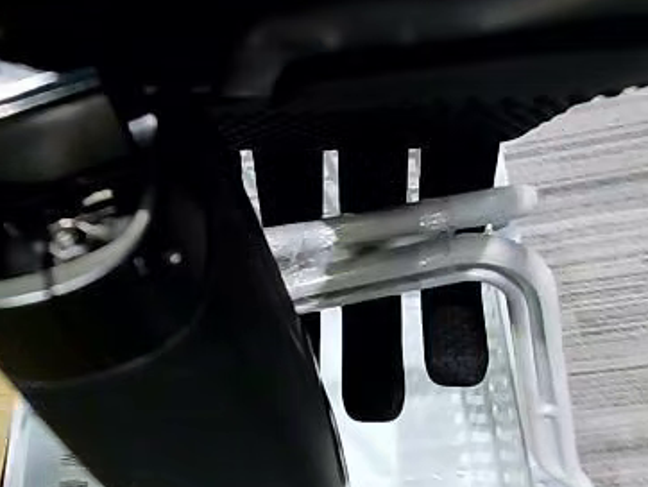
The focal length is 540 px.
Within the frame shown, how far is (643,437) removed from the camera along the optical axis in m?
0.532

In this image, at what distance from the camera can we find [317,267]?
3.98 inches

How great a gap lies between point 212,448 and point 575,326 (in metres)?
0.634

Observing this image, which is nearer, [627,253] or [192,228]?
[192,228]

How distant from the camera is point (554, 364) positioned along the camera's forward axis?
0.124 metres

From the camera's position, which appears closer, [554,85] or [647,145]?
[554,85]

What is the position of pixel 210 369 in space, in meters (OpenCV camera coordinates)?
(-0.012, 0.014, 0.057)

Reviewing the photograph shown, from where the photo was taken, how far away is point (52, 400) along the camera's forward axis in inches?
2.17

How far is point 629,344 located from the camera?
59.0 centimetres

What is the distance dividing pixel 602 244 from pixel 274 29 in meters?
0.712

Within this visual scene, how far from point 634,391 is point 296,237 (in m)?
0.593

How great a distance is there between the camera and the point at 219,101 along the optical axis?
0.188 feet

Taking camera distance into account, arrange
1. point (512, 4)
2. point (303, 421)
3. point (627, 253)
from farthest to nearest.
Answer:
point (627, 253) > point (303, 421) > point (512, 4)

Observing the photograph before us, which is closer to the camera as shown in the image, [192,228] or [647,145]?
[192,228]

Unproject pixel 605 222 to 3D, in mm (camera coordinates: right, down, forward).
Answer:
(356, -24, 685)

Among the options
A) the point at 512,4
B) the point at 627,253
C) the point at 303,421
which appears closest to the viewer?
the point at 512,4

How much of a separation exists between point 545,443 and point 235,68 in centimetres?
12.4

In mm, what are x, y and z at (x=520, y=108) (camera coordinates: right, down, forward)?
(24, -17, 70)

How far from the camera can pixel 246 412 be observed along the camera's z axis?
2.46 inches

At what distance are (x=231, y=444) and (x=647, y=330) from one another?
0.655m

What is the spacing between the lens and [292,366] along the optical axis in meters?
0.067

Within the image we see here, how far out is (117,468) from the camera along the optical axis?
63mm

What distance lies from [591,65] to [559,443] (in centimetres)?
10.9
